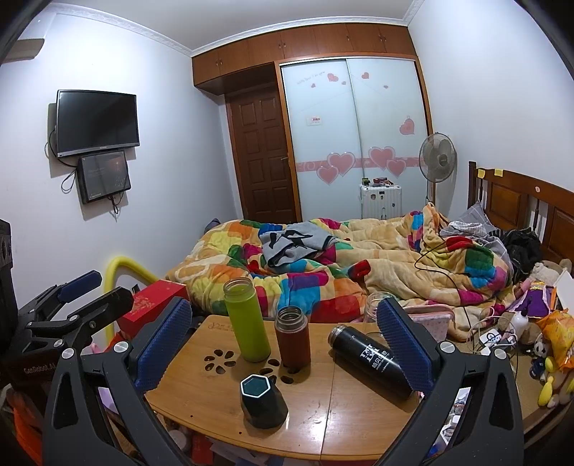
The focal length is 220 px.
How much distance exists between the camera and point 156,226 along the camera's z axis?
64.89 inches

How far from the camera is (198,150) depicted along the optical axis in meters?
2.293

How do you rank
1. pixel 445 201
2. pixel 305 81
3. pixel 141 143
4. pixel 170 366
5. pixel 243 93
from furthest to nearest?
pixel 243 93 → pixel 305 81 → pixel 445 201 → pixel 141 143 → pixel 170 366

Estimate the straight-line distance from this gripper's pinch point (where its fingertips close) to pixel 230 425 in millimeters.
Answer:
326

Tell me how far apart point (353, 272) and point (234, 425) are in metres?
0.660

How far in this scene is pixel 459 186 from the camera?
1431 mm

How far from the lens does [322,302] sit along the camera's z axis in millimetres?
689

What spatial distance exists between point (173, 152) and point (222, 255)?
1453 millimetres

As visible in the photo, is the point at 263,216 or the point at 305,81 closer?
the point at 305,81

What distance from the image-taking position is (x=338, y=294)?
2.290 ft

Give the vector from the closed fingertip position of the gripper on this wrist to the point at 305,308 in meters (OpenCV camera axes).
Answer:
(0.075, 0.191, 0.561)

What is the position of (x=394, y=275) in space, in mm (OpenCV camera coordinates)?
(394, 133, 699)

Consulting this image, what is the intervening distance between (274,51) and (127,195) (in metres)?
2.050

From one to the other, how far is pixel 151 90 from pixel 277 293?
80.04 inches

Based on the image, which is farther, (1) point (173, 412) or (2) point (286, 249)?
(2) point (286, 249)

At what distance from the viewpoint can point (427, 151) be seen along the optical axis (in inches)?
55.53

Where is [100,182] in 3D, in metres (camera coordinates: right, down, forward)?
(-1.138, -0.345, 1.016)

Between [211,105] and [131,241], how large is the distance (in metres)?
2.141

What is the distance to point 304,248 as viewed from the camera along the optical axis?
0.972 m

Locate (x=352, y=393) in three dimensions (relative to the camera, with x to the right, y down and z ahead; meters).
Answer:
(0.126, 0.276, 0.308)

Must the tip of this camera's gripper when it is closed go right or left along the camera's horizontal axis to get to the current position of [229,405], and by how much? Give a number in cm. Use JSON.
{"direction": "left", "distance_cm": 9.6}

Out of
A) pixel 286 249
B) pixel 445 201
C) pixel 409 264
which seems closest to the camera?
pixel 409 264

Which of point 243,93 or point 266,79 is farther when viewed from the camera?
point 243,93

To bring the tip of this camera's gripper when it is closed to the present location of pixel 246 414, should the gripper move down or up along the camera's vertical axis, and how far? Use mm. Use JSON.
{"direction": "down", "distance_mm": 249}

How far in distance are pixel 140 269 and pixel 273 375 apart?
4.760 feet

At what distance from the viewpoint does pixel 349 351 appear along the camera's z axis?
359mm

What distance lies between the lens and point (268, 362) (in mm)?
414
